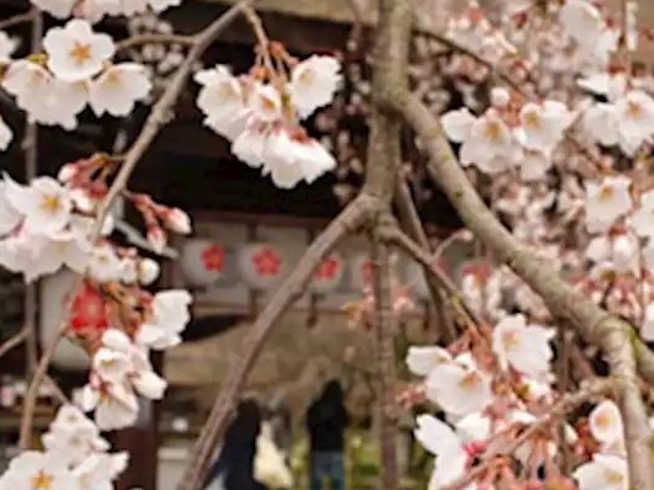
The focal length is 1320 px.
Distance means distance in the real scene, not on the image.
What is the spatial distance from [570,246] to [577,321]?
19.4 feet

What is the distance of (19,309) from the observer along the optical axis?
920cm

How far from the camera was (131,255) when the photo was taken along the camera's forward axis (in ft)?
6.85

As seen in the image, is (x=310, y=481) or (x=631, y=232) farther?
(x=310, y=481)

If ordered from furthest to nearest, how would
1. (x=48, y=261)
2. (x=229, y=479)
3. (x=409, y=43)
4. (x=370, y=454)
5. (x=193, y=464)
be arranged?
(x=370, y=454), (x=229, y=479), (x=409, y=43), (x=48, y=261), (x=193, y=464)

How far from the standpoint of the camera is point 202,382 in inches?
616

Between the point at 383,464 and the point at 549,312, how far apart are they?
833 millimetres

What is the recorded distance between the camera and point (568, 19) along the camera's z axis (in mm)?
2293

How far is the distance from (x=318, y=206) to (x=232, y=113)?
7438 millimetres

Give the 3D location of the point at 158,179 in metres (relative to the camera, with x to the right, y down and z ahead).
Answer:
(-1.01, -0.39, 8.03)

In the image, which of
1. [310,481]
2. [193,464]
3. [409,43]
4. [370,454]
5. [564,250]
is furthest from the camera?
[370,454]

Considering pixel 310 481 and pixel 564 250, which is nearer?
pixel 564 250

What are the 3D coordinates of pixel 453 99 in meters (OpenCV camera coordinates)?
(0.86, -0.99, 8.96)

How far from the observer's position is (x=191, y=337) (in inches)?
473

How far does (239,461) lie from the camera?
8.74 meters

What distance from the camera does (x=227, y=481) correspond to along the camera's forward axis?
28.6ft

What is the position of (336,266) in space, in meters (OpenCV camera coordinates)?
(0.07, 0.15, 9.01)

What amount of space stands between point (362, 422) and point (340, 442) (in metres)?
6.66

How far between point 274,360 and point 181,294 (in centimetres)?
1472

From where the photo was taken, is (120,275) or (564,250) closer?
(120,275)

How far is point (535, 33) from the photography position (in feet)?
9.55

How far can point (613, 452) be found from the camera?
107 cm

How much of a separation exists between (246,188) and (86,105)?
7.05 m
